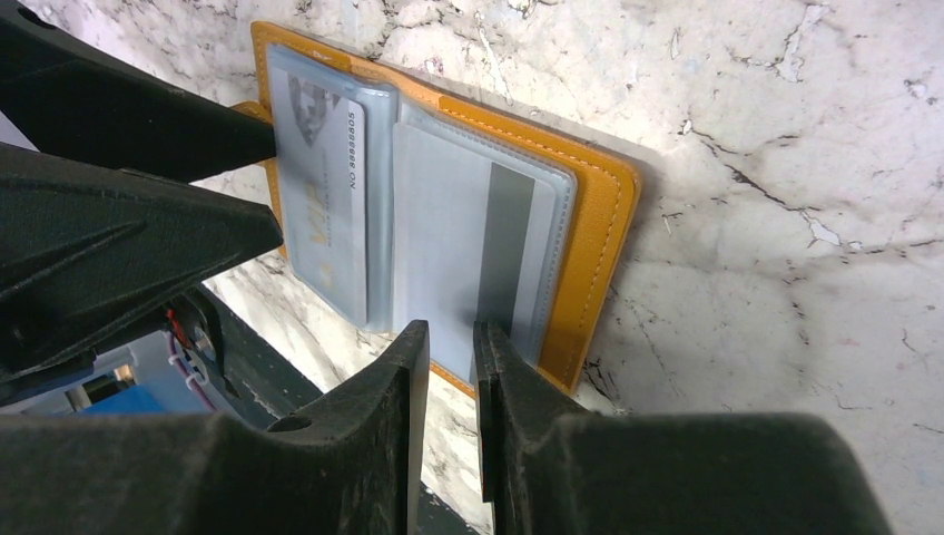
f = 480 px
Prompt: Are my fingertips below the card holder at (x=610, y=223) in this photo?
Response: Yes.

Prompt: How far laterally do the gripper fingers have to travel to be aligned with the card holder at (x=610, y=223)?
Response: 1.5 inches to the right.

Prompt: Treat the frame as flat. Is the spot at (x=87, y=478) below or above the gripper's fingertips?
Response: Below.

